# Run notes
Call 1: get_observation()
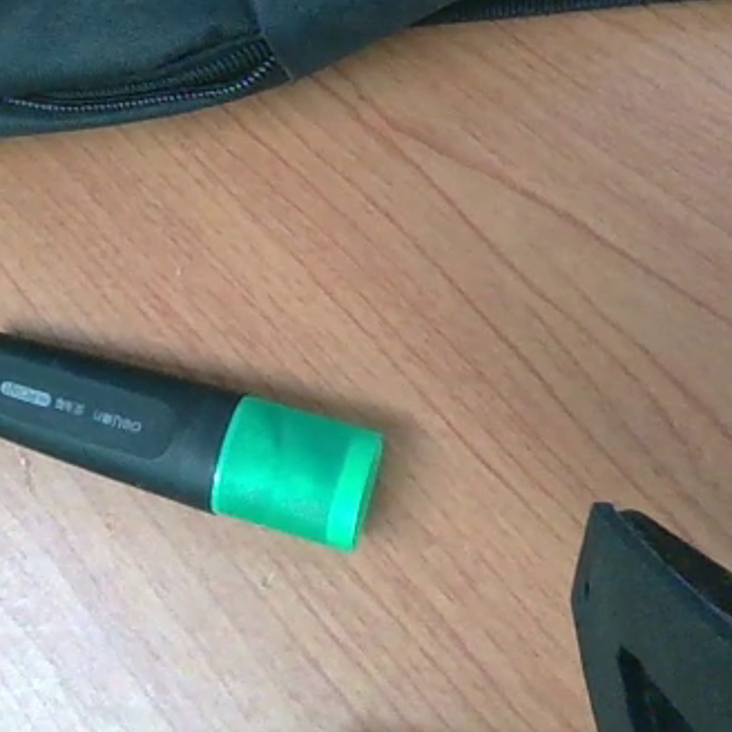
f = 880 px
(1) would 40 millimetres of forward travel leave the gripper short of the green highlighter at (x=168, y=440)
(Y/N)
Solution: Y
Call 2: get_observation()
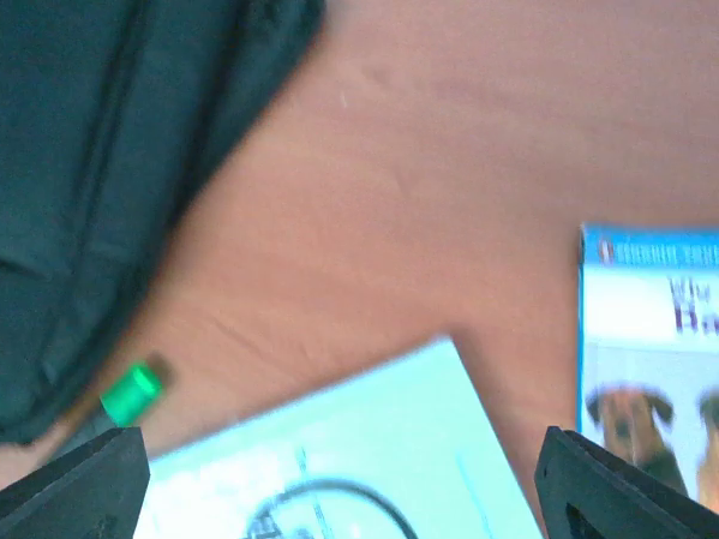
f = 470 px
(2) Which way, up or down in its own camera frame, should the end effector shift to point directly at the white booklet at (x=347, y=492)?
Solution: Down, in the image.
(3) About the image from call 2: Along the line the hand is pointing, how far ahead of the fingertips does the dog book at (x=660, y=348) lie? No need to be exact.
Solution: 144 millimetres along the approach axis.
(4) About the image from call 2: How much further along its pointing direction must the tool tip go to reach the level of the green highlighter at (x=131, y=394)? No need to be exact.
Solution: That'd be 159 millimetres.
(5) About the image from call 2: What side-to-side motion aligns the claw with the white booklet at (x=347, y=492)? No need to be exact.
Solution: Should be 3 millimetres right.
